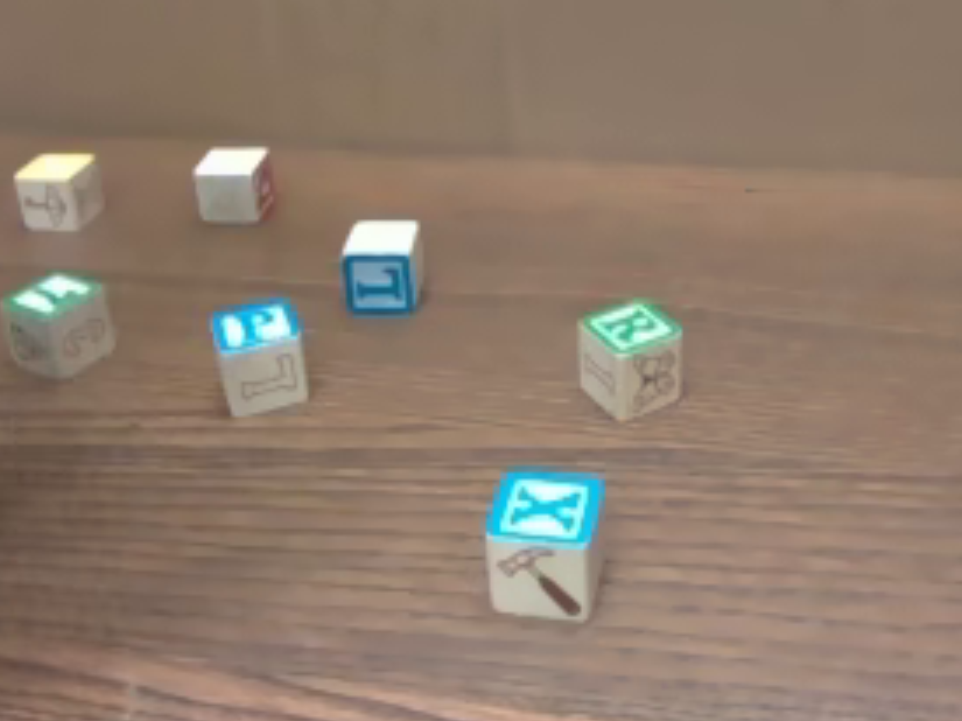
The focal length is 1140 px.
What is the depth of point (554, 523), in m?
0.33
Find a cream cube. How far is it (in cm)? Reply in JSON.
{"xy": [61, 183], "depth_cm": 56.4}
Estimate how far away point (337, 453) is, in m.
0.41
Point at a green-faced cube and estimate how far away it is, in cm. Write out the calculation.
Position in the image: (627, 334)
Edges: (629, 306), (629, 418)
Span in pixels = 418 - 306 = 112 px
True span ~ 4.1 cm
Depth = focal length * true span / span in pixels = 1140 * 4.1 / 112 = 41.7 cm
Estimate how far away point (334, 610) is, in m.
0.34
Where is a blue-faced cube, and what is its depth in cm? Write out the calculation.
Position in the image: (543, 526)
Edges: (545, 470), (545, 617)
Span in pixels = 617 - 470 = 147 px
True span ~ 4.2 cm
Depth = focal length * true span / span in pixels = 1140 * 4.2 / 147 = 32.6 cm
